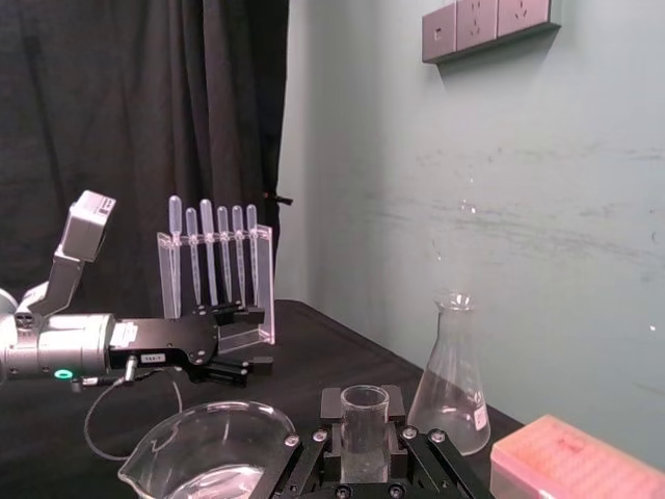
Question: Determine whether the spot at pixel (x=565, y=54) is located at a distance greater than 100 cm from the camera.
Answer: No.

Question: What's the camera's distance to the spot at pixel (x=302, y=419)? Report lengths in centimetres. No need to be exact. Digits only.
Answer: 47

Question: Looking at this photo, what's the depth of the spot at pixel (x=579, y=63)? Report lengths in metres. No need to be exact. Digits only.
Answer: 0.61

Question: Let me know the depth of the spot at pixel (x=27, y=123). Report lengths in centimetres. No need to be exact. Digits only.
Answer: 101

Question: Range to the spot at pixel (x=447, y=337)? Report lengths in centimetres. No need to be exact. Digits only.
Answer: 41

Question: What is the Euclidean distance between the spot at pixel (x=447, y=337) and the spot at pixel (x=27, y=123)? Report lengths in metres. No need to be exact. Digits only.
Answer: 1.14

